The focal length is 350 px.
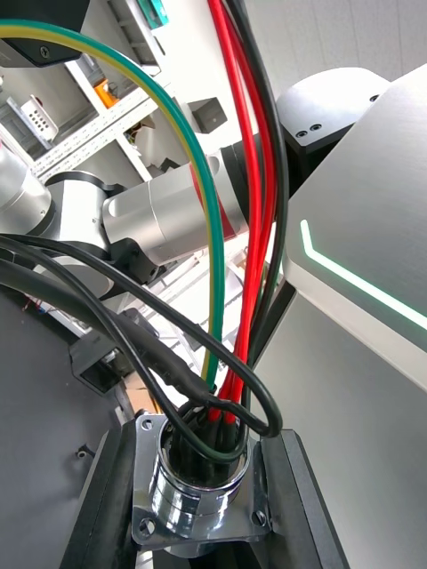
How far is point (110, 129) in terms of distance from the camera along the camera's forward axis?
2.02 metres

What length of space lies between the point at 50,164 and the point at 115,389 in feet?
6.05

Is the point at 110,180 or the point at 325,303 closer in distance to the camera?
the point at 325,303

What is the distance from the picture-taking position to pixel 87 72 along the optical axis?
2.02 meters

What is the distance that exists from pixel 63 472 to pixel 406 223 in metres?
2.12

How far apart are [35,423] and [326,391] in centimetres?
207.6

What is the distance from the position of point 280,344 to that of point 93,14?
9.052ft

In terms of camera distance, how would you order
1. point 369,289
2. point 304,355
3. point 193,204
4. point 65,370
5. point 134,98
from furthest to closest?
1. point 65,370
2. point 134,98
3. point 193,204
4. point 304,355
5. point 369,289

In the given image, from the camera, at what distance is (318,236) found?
0.17 meters

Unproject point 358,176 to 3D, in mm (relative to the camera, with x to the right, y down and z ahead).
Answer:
(72, -52, 168)

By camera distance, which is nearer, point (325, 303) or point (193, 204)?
point (325, 303)

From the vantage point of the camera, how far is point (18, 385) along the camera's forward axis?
6.221ft

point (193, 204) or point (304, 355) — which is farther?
point (193, 204)

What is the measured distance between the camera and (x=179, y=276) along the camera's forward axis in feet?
10.04

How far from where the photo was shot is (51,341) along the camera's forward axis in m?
2.53

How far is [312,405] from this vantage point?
0.15m

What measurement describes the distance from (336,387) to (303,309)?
43 mm

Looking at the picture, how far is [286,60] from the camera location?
258.3cm

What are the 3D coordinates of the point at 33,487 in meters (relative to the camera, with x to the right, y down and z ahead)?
(-0.802, 0.928, 1.562)

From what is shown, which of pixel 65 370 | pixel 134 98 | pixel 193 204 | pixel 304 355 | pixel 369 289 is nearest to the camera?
pixel 369 289

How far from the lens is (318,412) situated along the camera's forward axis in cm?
15.0

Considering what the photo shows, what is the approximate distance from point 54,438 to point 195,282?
1.69 m

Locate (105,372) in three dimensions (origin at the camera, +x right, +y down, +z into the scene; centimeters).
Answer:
(-81.4, 69.7, 269.8)
